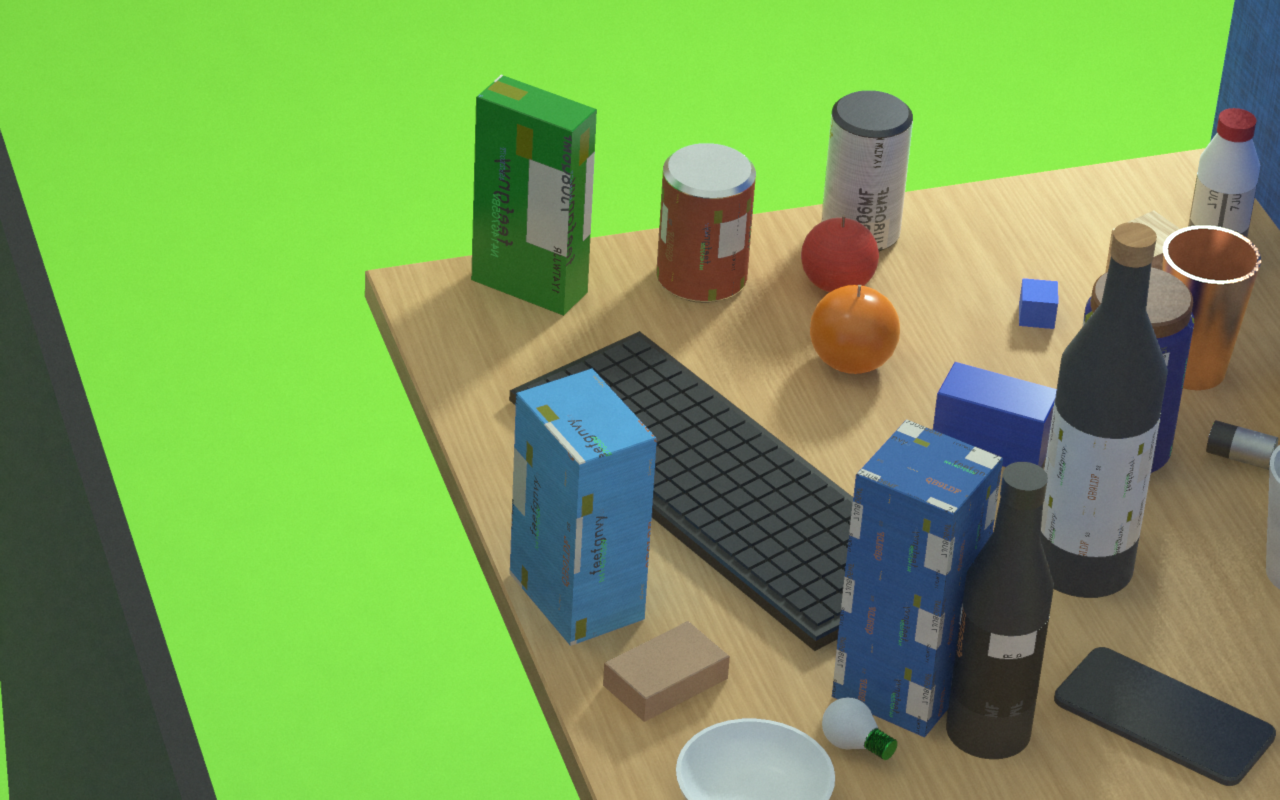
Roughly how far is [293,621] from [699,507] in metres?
1.230

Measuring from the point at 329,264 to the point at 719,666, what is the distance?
1.874 meters

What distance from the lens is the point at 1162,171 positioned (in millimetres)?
3208

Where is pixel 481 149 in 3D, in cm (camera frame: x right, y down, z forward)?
(-12.4, -19.6, 295.4)

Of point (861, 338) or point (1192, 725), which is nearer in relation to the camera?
point (1192, 725)

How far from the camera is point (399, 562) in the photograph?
4.038 metres

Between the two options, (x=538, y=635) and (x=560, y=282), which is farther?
(x=560, y=282)

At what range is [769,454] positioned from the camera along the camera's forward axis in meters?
2.853

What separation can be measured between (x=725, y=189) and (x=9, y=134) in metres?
1.877

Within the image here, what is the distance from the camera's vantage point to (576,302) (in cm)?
301.7

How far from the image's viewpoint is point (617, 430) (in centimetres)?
262.3

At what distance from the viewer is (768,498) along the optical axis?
9.225 ft

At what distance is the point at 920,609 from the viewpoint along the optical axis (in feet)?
8.450

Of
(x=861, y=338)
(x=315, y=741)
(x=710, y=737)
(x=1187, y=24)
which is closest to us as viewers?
(x=710, y=737)

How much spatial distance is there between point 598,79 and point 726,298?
1.800m

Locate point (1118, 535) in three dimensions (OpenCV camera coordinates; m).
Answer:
(0.347, 0.098, 2.734)

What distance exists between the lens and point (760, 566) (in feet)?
9.023
